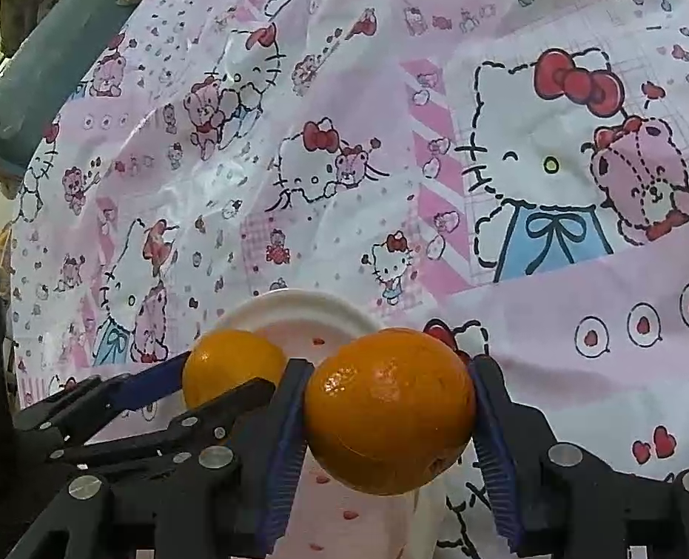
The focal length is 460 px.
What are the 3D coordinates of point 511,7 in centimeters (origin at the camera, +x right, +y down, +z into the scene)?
(10.2, -17.1, 23.6)

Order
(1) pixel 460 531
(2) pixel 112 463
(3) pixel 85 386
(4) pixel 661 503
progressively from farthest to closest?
(3) pixel 85 386, (1) pixel 460 531, (2) pixel 112 463, (4) pixel 661 503

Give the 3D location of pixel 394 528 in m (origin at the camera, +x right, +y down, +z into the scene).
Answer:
(0.019, 0.111, 0.180)

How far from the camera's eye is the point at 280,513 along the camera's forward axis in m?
0.079

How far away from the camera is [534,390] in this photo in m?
0.165

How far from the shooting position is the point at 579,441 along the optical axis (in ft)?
0.473

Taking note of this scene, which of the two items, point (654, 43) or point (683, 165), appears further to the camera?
point (654, 43)

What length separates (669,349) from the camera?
0.136 metres

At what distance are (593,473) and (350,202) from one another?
217 millimetres

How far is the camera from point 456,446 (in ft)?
0.328

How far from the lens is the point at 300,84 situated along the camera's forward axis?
32.8 cm

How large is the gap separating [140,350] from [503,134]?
28.7 centimetres

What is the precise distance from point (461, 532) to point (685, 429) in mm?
96

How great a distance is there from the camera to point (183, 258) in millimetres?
321

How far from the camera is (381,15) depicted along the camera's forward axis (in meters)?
0.272

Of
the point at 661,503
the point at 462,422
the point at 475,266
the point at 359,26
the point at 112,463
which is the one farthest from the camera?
the point at 359,26

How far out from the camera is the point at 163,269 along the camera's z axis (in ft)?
1.087

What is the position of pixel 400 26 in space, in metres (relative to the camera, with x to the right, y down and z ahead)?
(0.034, -0.170, 0.271)

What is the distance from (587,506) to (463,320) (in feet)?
0.444

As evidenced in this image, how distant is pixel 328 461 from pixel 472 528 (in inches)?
3.85

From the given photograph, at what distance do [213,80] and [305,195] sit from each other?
18.0cm

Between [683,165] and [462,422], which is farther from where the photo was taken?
[683,165]

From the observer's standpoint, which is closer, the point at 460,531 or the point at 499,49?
the point at 460,531
